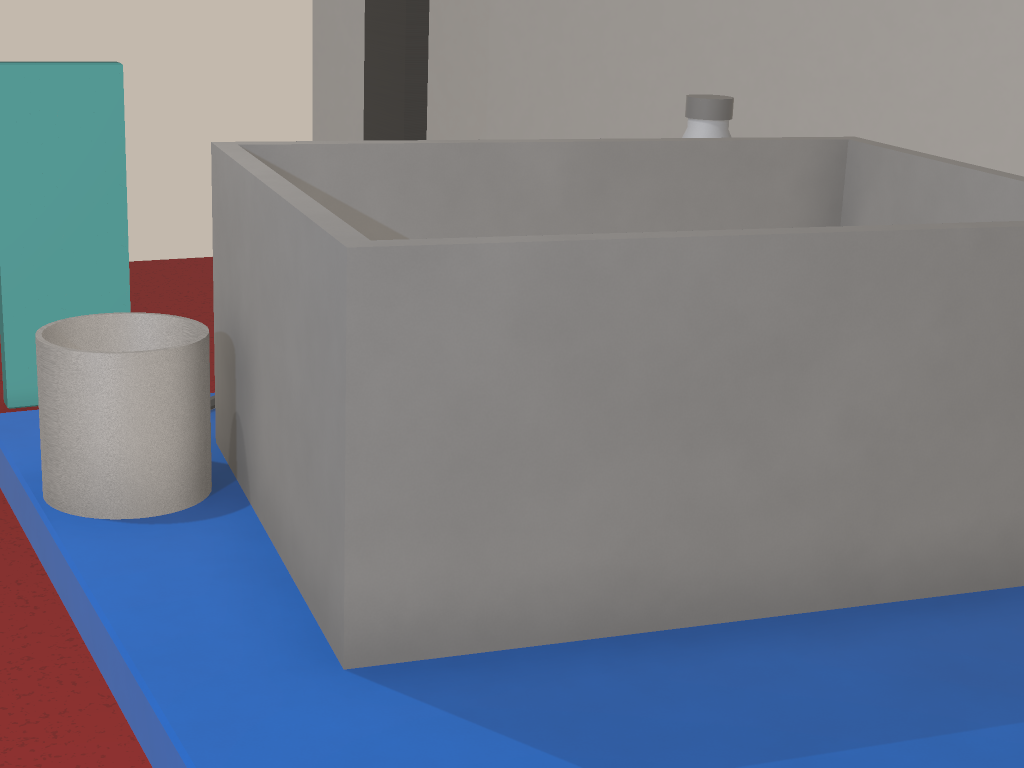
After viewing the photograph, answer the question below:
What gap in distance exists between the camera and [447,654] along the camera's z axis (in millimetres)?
641

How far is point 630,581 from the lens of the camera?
662 millimetres

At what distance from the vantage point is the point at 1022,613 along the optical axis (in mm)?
705

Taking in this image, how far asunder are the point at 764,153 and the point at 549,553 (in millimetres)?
397

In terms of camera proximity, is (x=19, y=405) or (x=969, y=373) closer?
(x=969, y=373)

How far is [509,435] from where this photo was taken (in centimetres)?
62.4

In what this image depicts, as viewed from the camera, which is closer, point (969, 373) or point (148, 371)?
point (969, 373)

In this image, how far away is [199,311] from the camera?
4708mm

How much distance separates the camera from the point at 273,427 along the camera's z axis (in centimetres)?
73.4

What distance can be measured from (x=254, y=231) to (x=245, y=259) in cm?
3.0

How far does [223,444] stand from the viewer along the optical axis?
0.873m

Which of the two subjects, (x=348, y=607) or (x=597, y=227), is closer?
(x=348, y=607)

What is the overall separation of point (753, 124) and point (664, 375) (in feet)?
13.863

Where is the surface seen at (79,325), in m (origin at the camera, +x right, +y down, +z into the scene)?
(-0.224, -0.030, 0.820)

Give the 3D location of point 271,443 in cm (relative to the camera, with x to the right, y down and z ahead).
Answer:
(-11.3, 2.8, 74.1)

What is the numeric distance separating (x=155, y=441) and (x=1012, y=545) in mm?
409

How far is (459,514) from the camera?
0.626 metres
